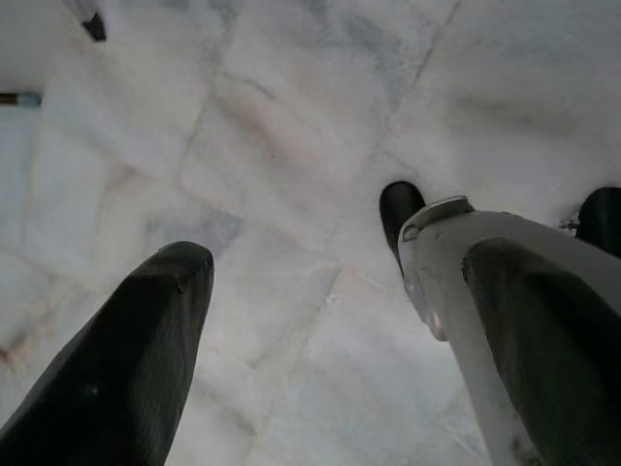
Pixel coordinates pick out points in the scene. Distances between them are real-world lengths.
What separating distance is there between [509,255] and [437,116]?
539 millimetres

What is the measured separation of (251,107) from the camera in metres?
0.616

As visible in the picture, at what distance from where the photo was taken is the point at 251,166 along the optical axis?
0.634 meters

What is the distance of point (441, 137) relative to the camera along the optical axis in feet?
1.918

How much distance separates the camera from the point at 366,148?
602mm

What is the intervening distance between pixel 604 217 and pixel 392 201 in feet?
0.979

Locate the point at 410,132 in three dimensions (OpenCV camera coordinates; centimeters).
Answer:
(13.9, -14.7, 58.9)

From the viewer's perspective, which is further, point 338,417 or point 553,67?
point 338,417

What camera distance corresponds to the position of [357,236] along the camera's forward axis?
2.064 ft

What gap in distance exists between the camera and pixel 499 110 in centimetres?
56.8

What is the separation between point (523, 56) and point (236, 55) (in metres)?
0.415

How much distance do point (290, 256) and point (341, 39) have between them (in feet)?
1.114

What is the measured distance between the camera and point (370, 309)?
64.8 centimetres

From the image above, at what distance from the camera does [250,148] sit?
0.628 m

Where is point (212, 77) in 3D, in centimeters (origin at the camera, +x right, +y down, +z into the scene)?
(-16.4, -24.1, 61.6)

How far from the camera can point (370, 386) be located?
26.56 inches

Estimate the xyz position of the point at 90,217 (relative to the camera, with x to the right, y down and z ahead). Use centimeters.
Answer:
(-40.0, -2.4, 69.5)

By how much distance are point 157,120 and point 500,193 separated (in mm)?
549

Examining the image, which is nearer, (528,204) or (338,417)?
(528,204)

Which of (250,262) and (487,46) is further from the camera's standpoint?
(250,262)

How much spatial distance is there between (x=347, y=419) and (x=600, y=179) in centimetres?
55.1
